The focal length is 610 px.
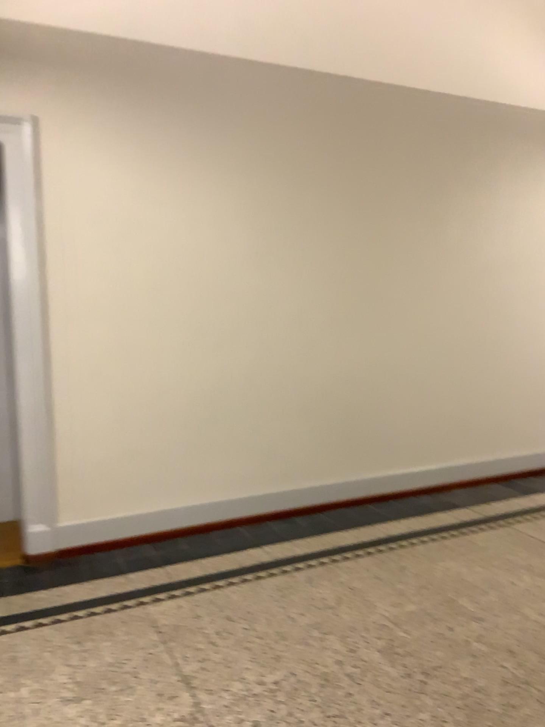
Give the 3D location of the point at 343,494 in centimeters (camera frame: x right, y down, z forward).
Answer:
(51, 96, 441)

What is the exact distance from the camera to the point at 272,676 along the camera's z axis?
2416mm

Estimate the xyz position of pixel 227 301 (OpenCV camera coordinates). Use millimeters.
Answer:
(-302, -391, 3939)

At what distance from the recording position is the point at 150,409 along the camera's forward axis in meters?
3.78

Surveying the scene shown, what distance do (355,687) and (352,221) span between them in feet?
9.79

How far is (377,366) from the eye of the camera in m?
4.50

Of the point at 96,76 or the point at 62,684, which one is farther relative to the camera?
the point at 96,76

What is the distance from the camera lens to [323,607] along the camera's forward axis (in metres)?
2.95

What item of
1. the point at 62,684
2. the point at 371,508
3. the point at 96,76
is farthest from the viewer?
the point at 371,508

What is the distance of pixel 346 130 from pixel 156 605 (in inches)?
128

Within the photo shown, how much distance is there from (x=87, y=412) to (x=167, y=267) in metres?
1.00

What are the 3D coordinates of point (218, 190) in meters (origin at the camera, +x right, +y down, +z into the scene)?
(-0.35, -1.08, 3.85)

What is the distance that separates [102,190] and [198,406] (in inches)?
56.4

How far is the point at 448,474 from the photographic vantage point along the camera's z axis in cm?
484

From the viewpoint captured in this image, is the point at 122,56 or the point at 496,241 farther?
the point at 496,241

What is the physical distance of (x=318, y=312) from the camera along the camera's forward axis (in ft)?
13.9

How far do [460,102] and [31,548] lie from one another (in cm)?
427

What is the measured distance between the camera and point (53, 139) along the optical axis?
3393 mm

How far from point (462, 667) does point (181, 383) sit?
2.22 m

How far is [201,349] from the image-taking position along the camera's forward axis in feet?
12.8

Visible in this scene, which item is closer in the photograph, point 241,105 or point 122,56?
point 122,56

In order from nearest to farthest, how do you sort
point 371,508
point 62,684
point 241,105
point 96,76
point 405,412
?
point 62,684 → point 96,76 → point 241,105 → point 371,508 → point 405,412

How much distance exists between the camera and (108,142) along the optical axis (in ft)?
11.6
